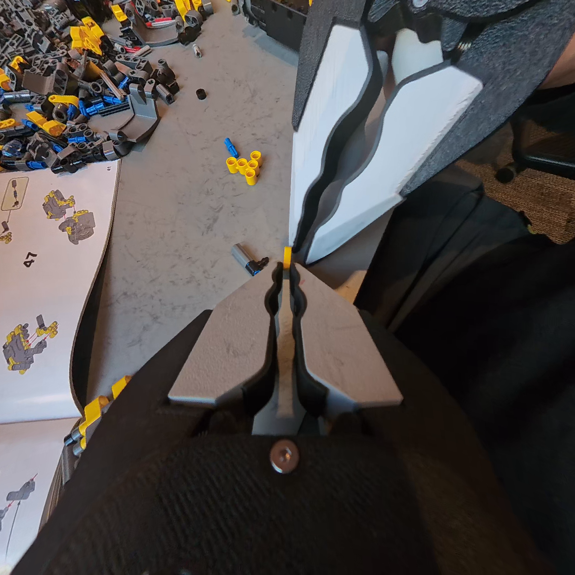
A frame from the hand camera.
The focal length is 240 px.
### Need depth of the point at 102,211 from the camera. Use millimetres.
175mm.

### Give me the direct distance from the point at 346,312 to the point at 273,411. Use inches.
3.0in.

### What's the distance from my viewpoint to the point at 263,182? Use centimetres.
17.6cm.

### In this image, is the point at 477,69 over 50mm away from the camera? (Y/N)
Y.

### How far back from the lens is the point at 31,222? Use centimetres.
17.5cm.

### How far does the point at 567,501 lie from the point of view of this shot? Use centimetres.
8.8cm.

